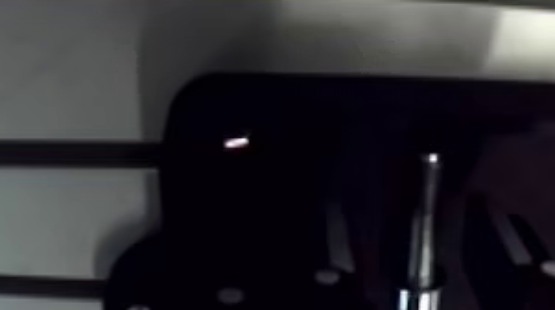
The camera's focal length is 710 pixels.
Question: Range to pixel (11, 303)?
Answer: about 21.7 centimetres

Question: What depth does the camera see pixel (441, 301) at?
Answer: about 20.9 centimetres

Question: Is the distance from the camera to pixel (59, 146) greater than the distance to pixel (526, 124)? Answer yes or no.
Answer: yes

